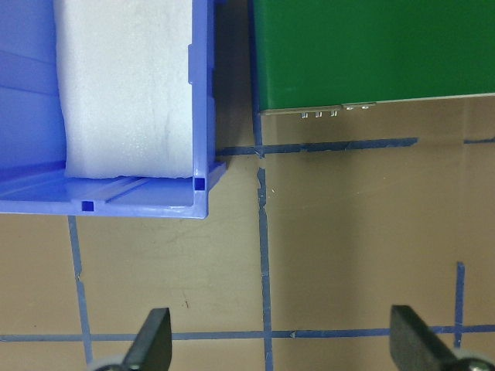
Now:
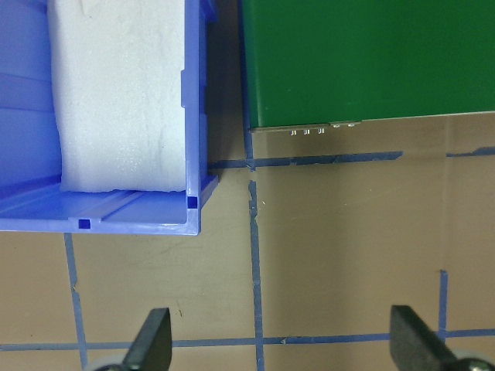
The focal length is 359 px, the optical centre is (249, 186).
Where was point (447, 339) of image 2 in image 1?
[463, 334]
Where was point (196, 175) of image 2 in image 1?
[203, 156]
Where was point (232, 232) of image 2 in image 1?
[240, 221]
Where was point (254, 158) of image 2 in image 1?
[264, 144]
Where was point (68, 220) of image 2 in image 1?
[71, 202]
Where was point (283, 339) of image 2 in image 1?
[292, 333]
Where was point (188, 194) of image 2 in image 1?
[195, 175]
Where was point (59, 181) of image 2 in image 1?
[63, 166]
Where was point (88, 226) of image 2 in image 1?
[92, 209]
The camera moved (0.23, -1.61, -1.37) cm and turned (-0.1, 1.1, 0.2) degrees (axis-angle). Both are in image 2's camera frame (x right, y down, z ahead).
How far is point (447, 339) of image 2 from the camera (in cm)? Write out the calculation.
Match in image 1: (463, 334)
Lens distortion: small
Corrected for the turn = (463, 334) rotated by (0.1, -1.1, -0.2) degrees = (454, 331)
Disparity in y = 331 - 339 = -8 px, too small to triangulate
Depth ≈ 47.4 cm
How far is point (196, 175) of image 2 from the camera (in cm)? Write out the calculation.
Match in image 1: (203, 156)
Lens distortion: small
Corrected for the turn = (203, 156) rotated by (0.1, -1.1, -0.2) degrees = (196, 155)
Disparity in y = 155 - 175 = -20 px
Pixels from centre = 155 - 186 = -31 px
Depth = (focal length * move down - pixels from centre * move ahead) / disparity = (359 * (-1.61) - (-31) * (-1.37)) / (-20) = (-577.99 - 42.47) / (-20) = -620.46 / (-20) = 31.0 cm
